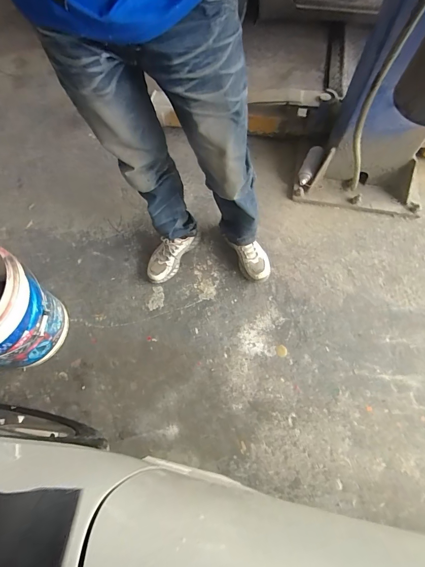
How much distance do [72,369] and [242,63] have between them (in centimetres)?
95.4

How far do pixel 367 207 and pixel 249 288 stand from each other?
560 mm

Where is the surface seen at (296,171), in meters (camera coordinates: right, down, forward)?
(0.355, -0.473, 1.310)

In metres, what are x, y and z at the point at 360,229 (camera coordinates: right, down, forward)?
(0.565, -0.205, 1.190)

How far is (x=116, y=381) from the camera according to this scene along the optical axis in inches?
39.17

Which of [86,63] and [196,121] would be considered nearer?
[86,63]

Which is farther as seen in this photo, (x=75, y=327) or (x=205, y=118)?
(x=75, y=327)

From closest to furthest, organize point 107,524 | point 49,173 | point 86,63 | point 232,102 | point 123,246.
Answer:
point 107,524
point 86,63
point 232,102
point 123,246
point 49,173

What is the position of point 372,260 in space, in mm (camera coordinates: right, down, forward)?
(581, -84, 1134)

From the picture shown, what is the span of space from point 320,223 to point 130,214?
2.452 ft

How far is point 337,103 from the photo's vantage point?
1228 millimetres

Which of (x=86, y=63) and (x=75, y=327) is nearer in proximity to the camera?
(x=86, y=63)

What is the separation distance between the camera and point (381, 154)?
111.3 centimetres

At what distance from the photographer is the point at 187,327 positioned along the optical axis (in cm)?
105.6

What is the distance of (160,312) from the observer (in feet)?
3.538

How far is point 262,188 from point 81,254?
2.471 ft

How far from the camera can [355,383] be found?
970 mm

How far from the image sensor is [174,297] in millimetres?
1098

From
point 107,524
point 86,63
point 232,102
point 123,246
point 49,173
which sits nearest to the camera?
point 107,524

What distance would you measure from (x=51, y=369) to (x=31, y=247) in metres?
0.476

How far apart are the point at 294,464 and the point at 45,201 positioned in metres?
1.307

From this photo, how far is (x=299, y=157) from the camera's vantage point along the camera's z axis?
132.1 centimetres

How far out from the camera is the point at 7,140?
1.426 meters
